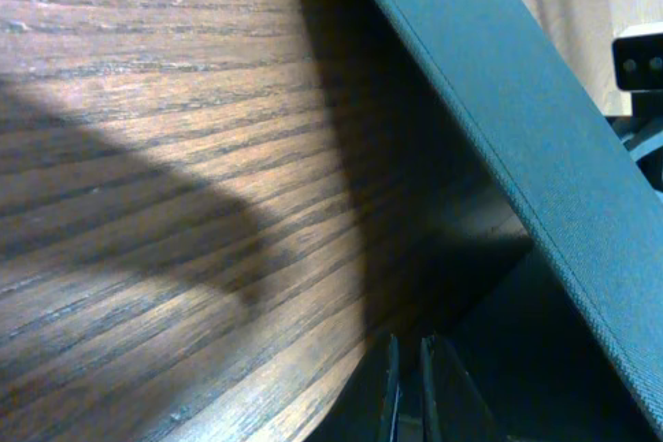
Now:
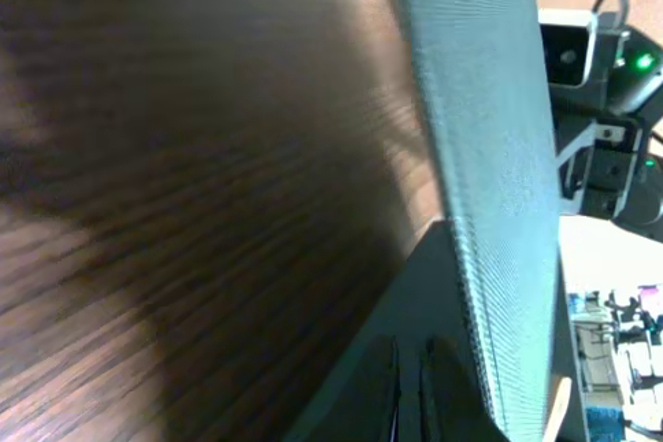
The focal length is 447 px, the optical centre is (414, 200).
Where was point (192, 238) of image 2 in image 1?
[338, 160]
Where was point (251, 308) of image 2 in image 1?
[382, 247]
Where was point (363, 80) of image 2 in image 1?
hidden
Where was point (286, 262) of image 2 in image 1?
[415, 206]
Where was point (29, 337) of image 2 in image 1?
[197, 226]
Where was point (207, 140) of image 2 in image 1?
[357, 61]
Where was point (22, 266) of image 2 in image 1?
[196, 151]
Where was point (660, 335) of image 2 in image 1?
out of view
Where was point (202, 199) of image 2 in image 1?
[349, 121]
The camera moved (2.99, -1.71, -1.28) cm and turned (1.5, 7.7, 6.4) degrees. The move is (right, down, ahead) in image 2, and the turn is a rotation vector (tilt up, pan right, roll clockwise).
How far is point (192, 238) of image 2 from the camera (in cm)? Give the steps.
In image 1: (338, 160)
Lens distortion: small
Corrected for the turn = (338, 160) rotated by (-1.5, -7.7, -6.4) degrees = (271, 183)
Parallax in x = 271 - 192 = 79 px
Pixels from centre = 271 - 414 = -143 px
Depth = (focal length * move right - pixels from centre * move ahead) / parallax = (447 * 2.99 - (-143) * (-1.28)) / 79 = (1336.53 - 183.04) / 79 = 1153.49 / 79 = 14.6 cm
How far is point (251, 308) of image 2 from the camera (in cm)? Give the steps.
In image 1: (382, 247)
Lens distortion: small
Corrected for the turn = (382, 247) rotated by (-1.5, -7.7, -6.4) degrees = (327, 267)
Parallax in x = 327 - 251 = 76 px
Pixels from centre = 327 - 414 = -87 px
Depth = (focal length * move right - pixels from centre * move ahead) / parallax = (447 * 2.99 - (-87) * (-1.28)) / 76 = (1336.53 - 111.36) / 76 = 1225.17 / 76 = 16.1 cm
